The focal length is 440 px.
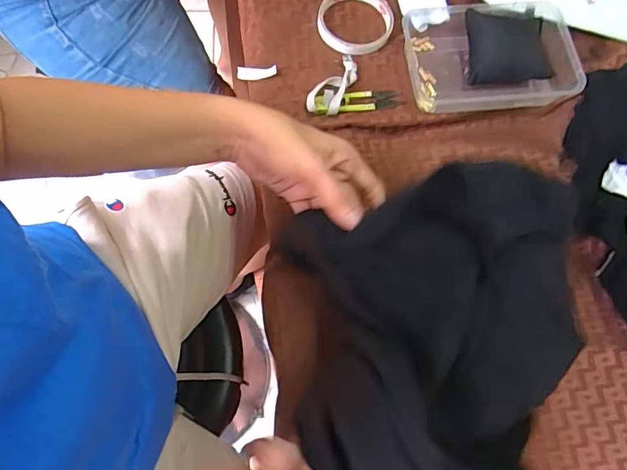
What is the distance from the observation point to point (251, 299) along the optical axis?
1064 millimetres

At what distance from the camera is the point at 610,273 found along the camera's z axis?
429 millimetres

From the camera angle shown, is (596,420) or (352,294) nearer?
(352,294)

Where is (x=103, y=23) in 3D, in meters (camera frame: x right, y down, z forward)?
(-0.298, -0.299, 0.596)

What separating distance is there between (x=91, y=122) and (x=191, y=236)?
0.216 m

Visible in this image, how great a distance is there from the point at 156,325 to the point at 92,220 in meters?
0.138

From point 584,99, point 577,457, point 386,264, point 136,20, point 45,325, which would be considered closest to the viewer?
point 45,325

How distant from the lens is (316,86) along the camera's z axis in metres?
0.469

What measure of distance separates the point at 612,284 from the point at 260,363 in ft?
2.498

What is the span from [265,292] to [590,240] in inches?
13.20

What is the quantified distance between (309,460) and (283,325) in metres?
0.140

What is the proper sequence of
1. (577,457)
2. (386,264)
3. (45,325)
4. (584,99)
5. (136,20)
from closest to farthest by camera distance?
(45,325)
(386,264)
(577,457)
(584,99)
(136,20)

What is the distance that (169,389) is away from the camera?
1.491ft

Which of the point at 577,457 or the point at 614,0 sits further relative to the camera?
the point at 614,0

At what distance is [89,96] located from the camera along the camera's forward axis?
336 mm

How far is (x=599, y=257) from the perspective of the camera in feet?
1.543

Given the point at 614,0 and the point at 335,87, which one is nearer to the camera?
the point at 335,87

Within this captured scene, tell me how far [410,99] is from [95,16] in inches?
17.83

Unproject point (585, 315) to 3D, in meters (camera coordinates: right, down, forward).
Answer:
(0.263, 0.078, 0.452)

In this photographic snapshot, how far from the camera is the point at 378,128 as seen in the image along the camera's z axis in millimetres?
477

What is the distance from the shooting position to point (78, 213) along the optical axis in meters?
0.467

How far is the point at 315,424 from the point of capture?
1.039 ft

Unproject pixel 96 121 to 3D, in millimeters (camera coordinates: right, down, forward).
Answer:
(-171, -90, 333)
